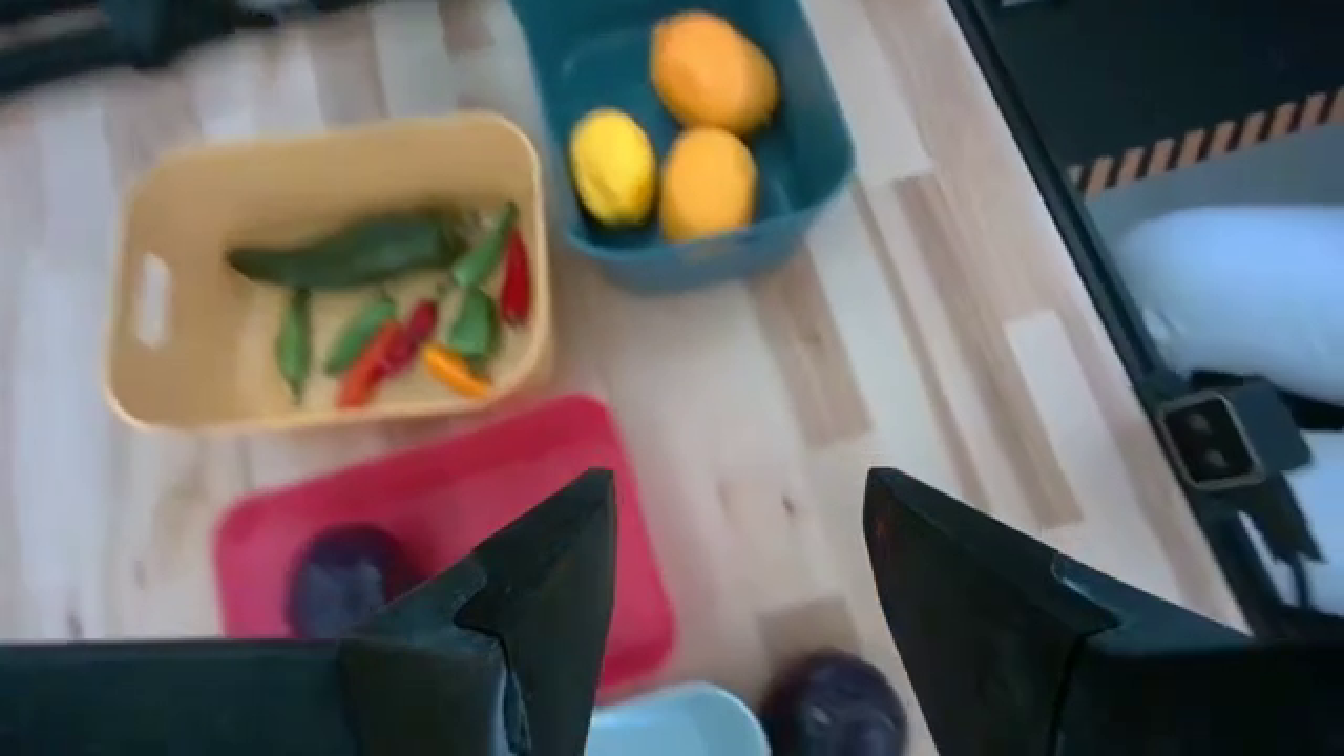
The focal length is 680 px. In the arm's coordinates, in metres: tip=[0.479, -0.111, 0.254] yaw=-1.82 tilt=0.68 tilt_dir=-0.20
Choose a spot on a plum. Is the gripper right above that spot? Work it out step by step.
Plum: at (351, 574)
Going straight down, the gripper lands at: (721, 582)
Error right in the picture ≈ -0.165 m
Error up in the picture ≈ 0.001 m
Picture right, in the arm's axes = (cos(yaw), sin(yaw)) = (cos(-1.82), sin(-1.82)) = (-0.247, -0.969)
Picture up, in the arm's axes = (-sin(yaw), cos(yaw)) = (0.969, -0.247)
Move = error right × picture right + error up × picture up = -0.165 × (-0.247, -0.969) + 0.001 × (0.969, -0.247) = (0.042, 0.160) m
Target = tip + move = (0.479, -0.111) + (0.042, 0.160) = (0.521, 0.049) m
Length of the move = √(0.042² + 0.160²) = 0.165 m
Lined up (within 0.02 m)? 0.165 ≥ 0.02, so no
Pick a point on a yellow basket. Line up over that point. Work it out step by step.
Yellow basket: at (274, 190)
Going straight down, the gripper lands at: (721, 582)
Error right in the picture ≈ -0.235 m
Error up in the picture ≈ 0.198 m
Picture right, in the arm's axes = (cos(yaw), sin(yaw)) = (cos(-1.82), sin(-1.82)) = (-0.247, -0.969)
Picture up, in the arm's axes = (-sin(yaw), cos(yaw)) = (0.969, -0.247)
Move = error right × picture right + error up × picture up = -0.235 × (-0.247, -0.969) + 0.198 × (0.969, -0.247) = (0.250, 0.179) m
Target = tip + move = (0.479, -0.111) + (0.250, 0.179) = (0.729, 0.068) m
Length of the move = √(0.250² + 0.179²) = 0.307 m
Already lined up (within 0.02 m)? 0.307 ≥ 0.02, so no
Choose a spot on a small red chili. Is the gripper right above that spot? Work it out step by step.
Small red chili: at (515, 295)
Going straight down, the gripper lands at: (721, 582)
Error right in the picture ≈ -0.111 m
Error up in the picture ≈ 0.153 m
Picture right, in the arm's axes = (cos(yaw), sin(yaw)) = (cos(-1.82), sin(-1.82)) = (-0.247, -0.969)
Picture up, in the arm's axes = (-sin(yaw), cos(yaw)) = (0.969, -0.247)
Move = error right × picture right + error up × picture up = -0.111 × (-0.247, -0.969) + 0.153 × (0.969, -0.247) = (0.176, 0.070) m
Target = tip + move = (0.479, -0.111) + (0.176, 0.070) = (0.655, -0.041) m
Length of the move = √(0.176² + 0.070²) = 0.189 m
Lined up (within 0.02 m)? 0.189 ≥ 0.02, so no
